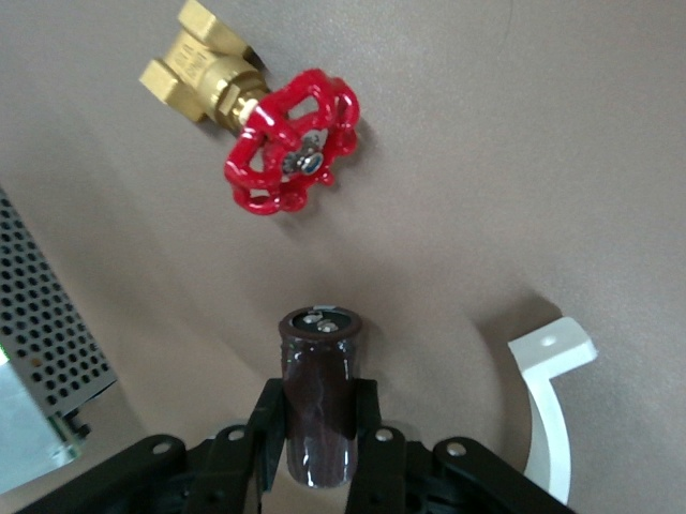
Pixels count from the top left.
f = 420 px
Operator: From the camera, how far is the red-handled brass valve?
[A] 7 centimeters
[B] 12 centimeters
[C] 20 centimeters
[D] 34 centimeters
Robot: [B]
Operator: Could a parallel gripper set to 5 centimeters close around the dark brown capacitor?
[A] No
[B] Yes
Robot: [B]
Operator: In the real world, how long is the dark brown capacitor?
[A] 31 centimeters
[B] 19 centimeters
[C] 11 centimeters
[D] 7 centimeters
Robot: [D]
